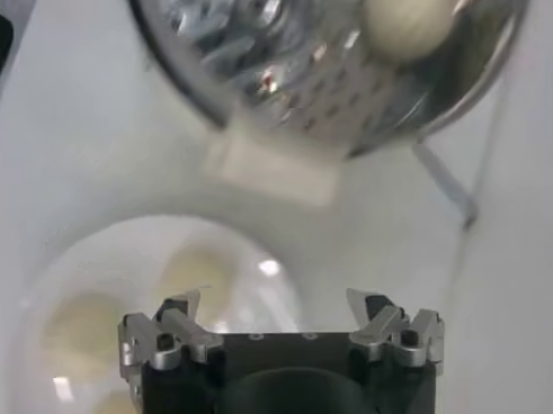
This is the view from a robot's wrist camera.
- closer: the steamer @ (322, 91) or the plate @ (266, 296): the steamer
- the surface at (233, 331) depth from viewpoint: 42.2 cm
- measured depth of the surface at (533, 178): 57.1 cm
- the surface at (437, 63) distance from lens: 32.6 cm
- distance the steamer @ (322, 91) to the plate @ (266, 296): 23.9 cm
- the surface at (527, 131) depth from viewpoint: 57.0 cm
